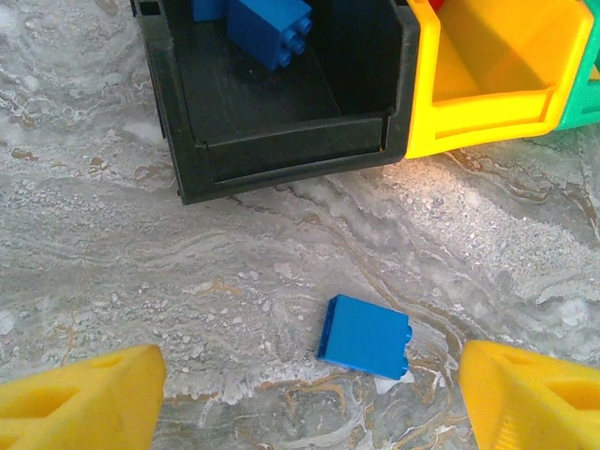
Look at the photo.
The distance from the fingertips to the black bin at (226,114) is 6 in.
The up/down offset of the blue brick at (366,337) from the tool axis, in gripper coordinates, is 2 in down.
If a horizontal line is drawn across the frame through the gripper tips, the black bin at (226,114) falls above it.
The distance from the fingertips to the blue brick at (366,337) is 3 in.
